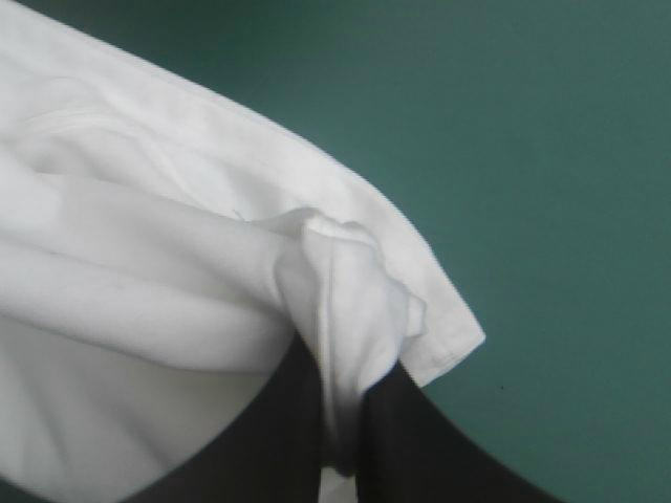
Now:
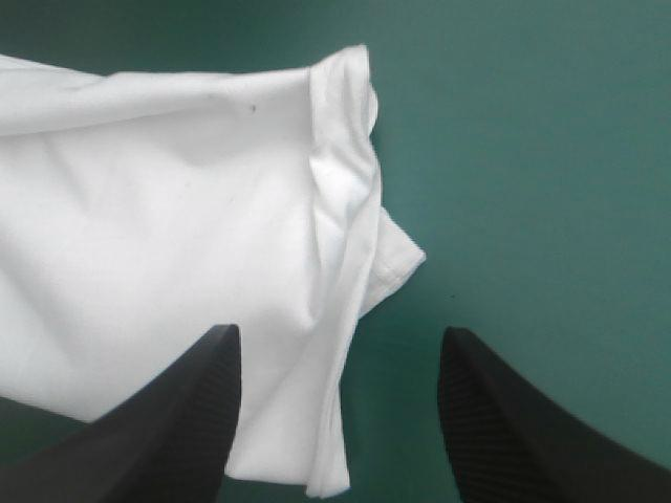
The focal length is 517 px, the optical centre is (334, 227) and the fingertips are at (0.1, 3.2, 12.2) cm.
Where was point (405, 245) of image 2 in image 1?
[468, 326]
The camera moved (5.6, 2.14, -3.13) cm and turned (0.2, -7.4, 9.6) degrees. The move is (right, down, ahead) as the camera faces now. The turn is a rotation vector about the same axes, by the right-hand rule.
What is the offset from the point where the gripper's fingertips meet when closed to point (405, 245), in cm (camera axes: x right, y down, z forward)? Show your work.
Match in image 1: (468, 326)
Lens distortion: small
Without the rotation = (468, 326) rotated by (-0.2, 7.4, -9.6) degrees = (558, 302)
Parallax in x = 558 − 405 = 153 px
Pixels from centre = 558 − 334 = 224 px
Depth = (focal length × move right − pixels from centre × move ahead) ÷ parallax = (517 × 5.6 − 224 × (-3.13)) ÷ 153 = (2895.2 − (-701.12)) ÷ 153 = 3596.32 ÷ 153 = 23.5 cm
Right of the camera = (x − centre x) × depth ÷ focal length = (405 − 334) × 23.5 ÷ 517 = 3.2 cm
Down from the camera = (y − centre y) × depth ÷ focal length = (245 − 227) × 23.5 ÷ 517 = 0.8 cm
From the fingertips = (right, down, depth) − fingertips = (3.2, 0.8, 23.5) − (0.1, 3.2, 12.2) = (3.1, -2.4, 11.3) cm
Is that point where the fingertips would close? no
